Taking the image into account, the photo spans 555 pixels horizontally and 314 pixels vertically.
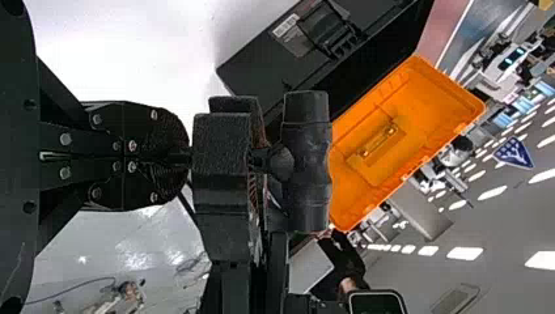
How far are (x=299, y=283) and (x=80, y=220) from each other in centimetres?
140.3

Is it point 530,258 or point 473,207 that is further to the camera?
point 473,207

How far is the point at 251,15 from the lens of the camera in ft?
1.419

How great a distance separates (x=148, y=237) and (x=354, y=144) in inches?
95.31

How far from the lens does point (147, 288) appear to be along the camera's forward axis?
3.452 meters

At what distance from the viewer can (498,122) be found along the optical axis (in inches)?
338.85

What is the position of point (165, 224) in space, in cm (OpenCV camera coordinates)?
(-100.1, 61.5, 253.0)

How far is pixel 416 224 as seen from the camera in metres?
7.708

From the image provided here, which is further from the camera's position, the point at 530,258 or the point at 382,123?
the point at 530,258

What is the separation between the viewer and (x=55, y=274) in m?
2.022

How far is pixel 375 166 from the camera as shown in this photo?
0.561 m

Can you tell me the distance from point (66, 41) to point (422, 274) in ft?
24.412

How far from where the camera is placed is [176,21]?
1.192 feet

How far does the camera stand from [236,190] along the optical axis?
12.9 centimetres

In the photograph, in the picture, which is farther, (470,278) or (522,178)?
(522,178)

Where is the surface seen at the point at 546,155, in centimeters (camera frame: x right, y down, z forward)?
(582.4, -1.6, 609.9)

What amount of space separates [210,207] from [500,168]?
30.449 ft

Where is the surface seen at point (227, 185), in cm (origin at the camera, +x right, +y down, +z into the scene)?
(-2.3, 1.3, 12.8)

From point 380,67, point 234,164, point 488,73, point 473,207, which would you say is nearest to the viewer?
point 234,164

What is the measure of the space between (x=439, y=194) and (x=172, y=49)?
9393 millimetres

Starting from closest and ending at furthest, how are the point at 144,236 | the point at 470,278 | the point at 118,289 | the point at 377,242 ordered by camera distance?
the point at 144,236 → the point at 118,289 → the point at 470,278 → the point at 377,242

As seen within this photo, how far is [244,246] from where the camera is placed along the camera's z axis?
0.148 meters

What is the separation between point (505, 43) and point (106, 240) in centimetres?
741.7
